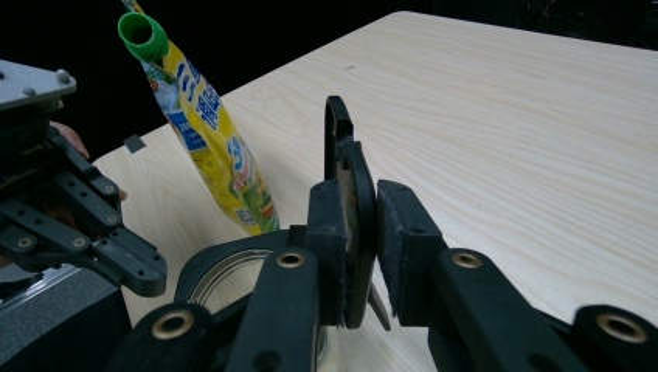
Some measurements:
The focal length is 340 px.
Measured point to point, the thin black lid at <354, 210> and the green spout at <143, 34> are 15 cm apart.
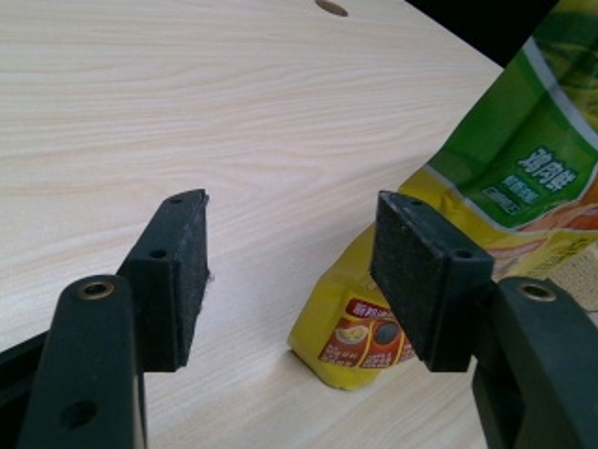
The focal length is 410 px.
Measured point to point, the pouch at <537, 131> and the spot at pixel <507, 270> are 5 cm apart.
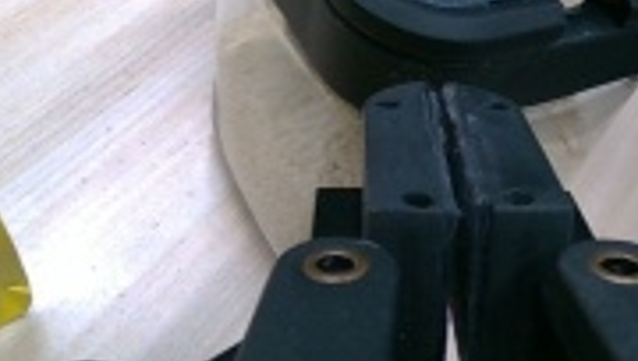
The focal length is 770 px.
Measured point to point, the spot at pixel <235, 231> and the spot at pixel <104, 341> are 4 cm apart.
